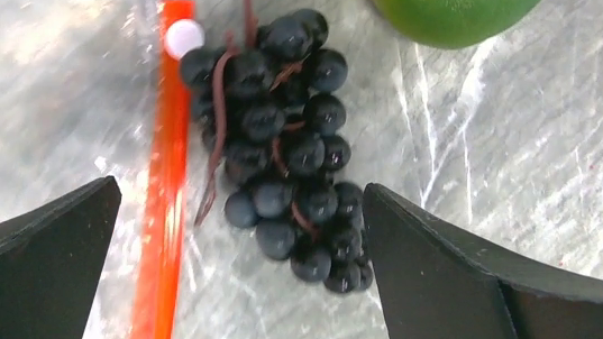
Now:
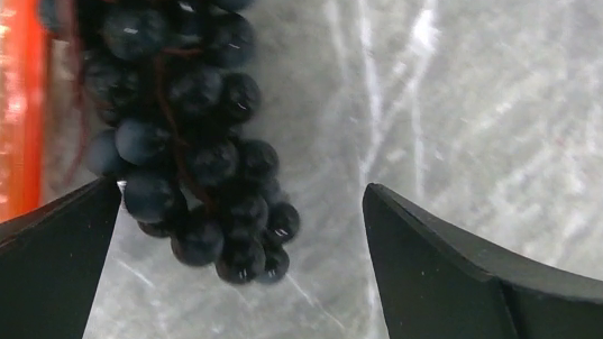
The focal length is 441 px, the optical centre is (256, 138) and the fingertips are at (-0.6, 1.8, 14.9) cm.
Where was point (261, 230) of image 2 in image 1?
[357, 252]
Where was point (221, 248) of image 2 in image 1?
[329, 268]
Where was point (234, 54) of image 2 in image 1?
[329, 124]
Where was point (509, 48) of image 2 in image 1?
[544, 94]
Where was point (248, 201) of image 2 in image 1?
[345, 230]
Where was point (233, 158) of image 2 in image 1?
[334, 199]
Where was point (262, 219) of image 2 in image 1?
[358, 244]
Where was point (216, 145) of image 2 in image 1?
[319, 190]
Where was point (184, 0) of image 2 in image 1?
[290, 86]
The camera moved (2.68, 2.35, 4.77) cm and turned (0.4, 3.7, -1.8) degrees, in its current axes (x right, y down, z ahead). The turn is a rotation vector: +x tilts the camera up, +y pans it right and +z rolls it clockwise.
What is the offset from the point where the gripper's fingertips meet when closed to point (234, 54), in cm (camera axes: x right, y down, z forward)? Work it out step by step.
In image 1: (329, 124)
Lens distortion: small
Without the rotation = (329, 124) rotated by (-0.4, -3.7, 1.8) degrees = (300, 129)
Disparity in y = 129 - 54 = 75 px
Pixels from centre = 129 - 138 = -9 px
Depth = (focal length * move down - pixels from centre * move ahead) / disparity = (441 * 2.35 - (-9) * 4.77) / 75 = (1036.35 - (-42.93)) / 75 = 1079.28 / 75 = 14.4 cm
Right of the camera = (x - centre x) * depth / focal length = (234 - 256) * 14.4 / 441 = -0.7 cm
Down from the camera = (y - centre y) * depth / focal length = (54 - 138) * 14.4 / 441 = -2.7 cm
Offset = (right, down, depth) - fingertips = (-0.7, -2.7, 14.4) - (-0.6, 1.8, 14.9) = (-0.1, -4.5, -0.5) cm
Between the fingers? no
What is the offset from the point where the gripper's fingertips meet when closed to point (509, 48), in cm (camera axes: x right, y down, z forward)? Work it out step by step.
In image 1: (544, 94)
Lens distortion: small
Without the rotation = (544, 94) rotated by (-0.4, -3.7, 1.8) degrees = (506, 107)
Disparity in y = 107 - 48 = 59 px
Pixels from centre = 107 - 138 = -31 px
Depth = (focal length * move down - pixels from centre * move ahead) / disparity = (441 * 2.35 - (-31) * 4.77) / 59 = (1036.35 - (-147.87)) / 59 = 1184.22 / 59 = 20.1 cm
Right of the camera = (x - centre x) * depth / focal length = (509 - 256) * 20.1 / 441 = 11.5 cm
Down from the camera = (y - centre y) * depth / focal length = (48 - 138) * 20.1 / 441 = -4.1 cm
Offset = (right, down, depth) - fingertips = (11.5, -4.1, 20.1) - (-0.6, 1.8, 14.9) = (12.1, -5.9, 5.2) cm
Between the fingers? no
